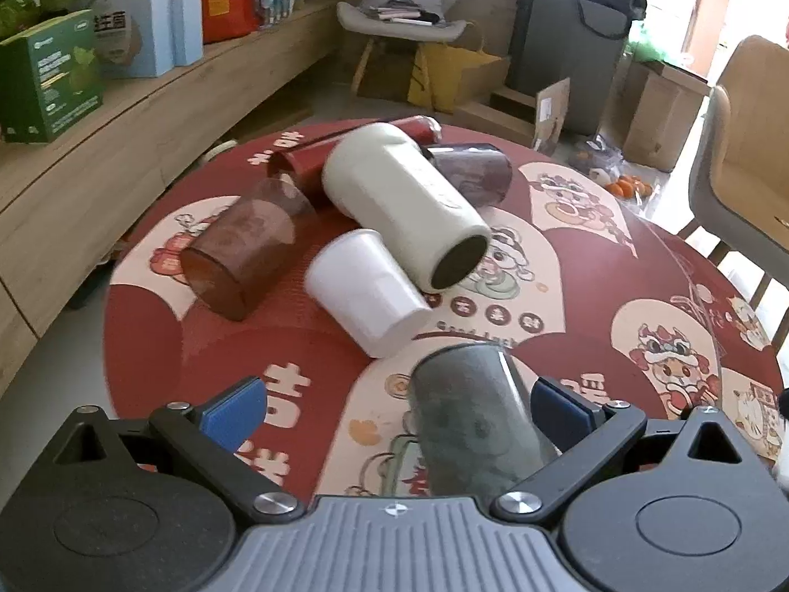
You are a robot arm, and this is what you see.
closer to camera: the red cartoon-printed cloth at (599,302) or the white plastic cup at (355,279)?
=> white plastic cup
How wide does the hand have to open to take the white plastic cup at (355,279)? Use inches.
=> 2.1
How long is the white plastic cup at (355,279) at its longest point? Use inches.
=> 3.2
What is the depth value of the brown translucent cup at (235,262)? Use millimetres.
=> 252
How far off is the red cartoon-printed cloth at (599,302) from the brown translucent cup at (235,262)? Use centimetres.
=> 30.3
